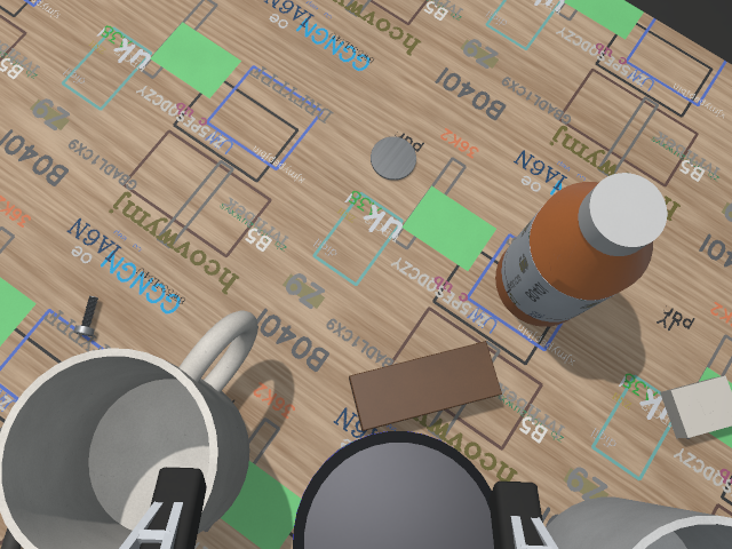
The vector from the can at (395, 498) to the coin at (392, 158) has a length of 21 cm.
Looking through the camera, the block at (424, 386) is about 34 cm away.
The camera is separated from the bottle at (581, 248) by 28 cm.
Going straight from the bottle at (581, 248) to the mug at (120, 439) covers 24 cm.
